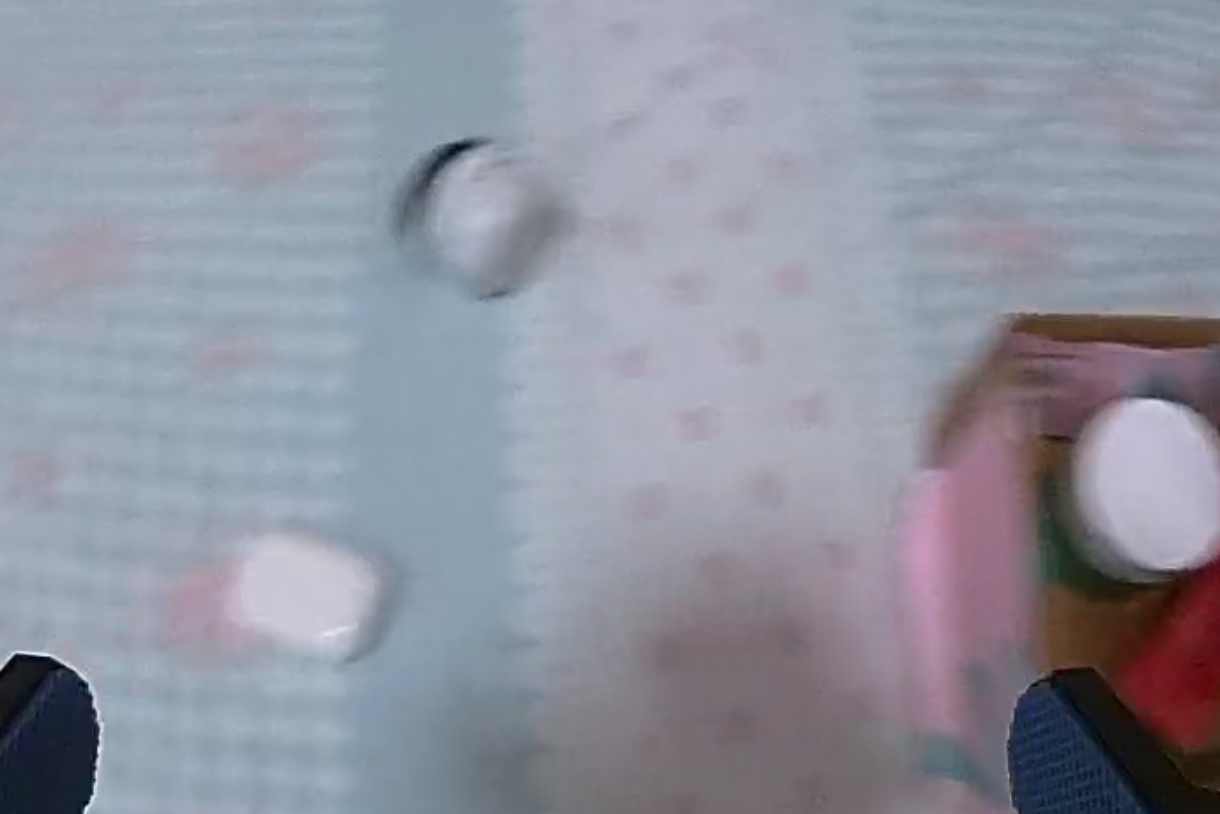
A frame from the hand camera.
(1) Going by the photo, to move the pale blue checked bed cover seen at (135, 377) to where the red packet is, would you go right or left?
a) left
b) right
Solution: b) right
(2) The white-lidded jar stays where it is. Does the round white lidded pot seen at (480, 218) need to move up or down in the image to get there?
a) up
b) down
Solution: b) down
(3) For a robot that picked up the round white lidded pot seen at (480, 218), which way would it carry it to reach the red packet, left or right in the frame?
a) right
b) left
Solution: a) right
